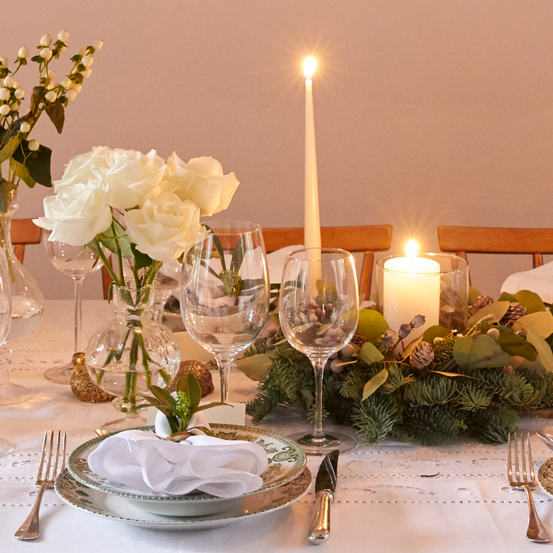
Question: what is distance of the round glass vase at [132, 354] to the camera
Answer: 1.82m

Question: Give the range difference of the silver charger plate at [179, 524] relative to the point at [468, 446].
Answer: -0.33m

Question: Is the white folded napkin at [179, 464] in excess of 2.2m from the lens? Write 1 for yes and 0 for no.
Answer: 0

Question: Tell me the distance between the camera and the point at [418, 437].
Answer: 1.75m

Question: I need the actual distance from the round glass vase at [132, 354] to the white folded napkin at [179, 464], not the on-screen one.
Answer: 0.42m

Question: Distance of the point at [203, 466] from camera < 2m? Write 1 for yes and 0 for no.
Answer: 1

